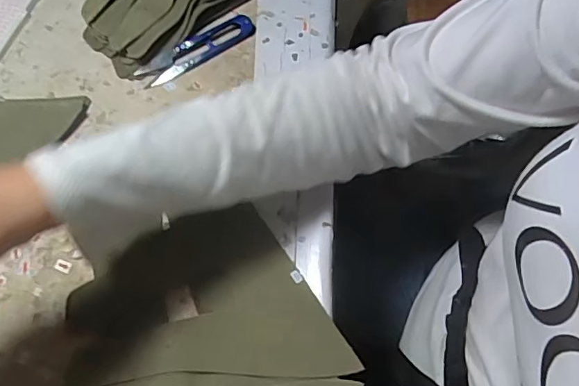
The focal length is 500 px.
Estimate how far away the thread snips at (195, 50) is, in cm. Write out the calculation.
Edge pixels: (141, 78), (249, 17)
Real size: about 10.5 cm
Apparent size = sqrt((249 - 141)^2 + (78 - 17)^2) = 124 px
Distance = focal length * real size / apparent size = 500 * 10.5 / 124 = 42.3 cm
